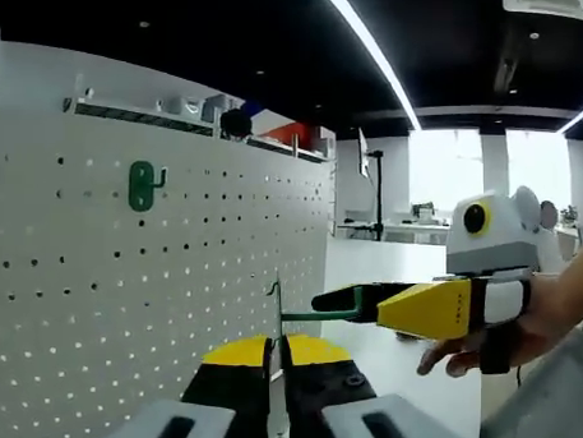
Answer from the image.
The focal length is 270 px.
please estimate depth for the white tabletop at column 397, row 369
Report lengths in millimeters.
Approximately 424 mm.

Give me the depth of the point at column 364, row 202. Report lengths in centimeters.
Estimated at 512.7 cm.

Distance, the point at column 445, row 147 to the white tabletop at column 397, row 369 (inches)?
roughly 222.5 in

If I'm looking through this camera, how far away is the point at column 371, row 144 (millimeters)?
Depth: 5559 mm.

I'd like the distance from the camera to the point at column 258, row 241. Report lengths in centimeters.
Roughly 35.6 cm from the viewpoint.

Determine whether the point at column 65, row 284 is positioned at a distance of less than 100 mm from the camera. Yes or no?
No

